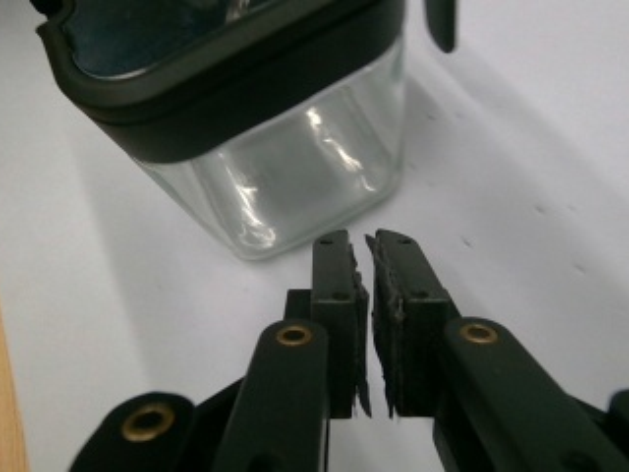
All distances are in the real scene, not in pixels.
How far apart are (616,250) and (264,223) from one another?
0.12m

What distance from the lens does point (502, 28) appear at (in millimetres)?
175

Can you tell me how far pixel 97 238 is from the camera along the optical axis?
170 mm

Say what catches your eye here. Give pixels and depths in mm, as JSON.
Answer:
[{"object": "jar", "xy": [274, 148], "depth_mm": 166}]

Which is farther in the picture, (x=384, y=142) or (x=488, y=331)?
(x=384, y=142)

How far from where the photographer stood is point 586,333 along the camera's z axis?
0.413 feet

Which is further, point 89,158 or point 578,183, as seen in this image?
point 89,158

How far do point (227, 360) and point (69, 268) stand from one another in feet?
0.25

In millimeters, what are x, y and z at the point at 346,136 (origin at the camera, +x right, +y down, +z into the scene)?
(13, -38, 164)

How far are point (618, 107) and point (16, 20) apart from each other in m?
0.29

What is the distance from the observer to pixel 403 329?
70 millimetres

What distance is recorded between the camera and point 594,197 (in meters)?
0.14

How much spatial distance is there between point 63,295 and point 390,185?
0.423 ft

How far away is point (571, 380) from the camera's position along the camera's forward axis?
0.400 feet

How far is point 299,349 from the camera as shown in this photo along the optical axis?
0.204 feet

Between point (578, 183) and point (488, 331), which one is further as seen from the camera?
point (578, 183)

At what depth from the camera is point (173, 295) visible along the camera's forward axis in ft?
0.51

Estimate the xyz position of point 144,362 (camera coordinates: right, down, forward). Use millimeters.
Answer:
(-58, 43, 147)
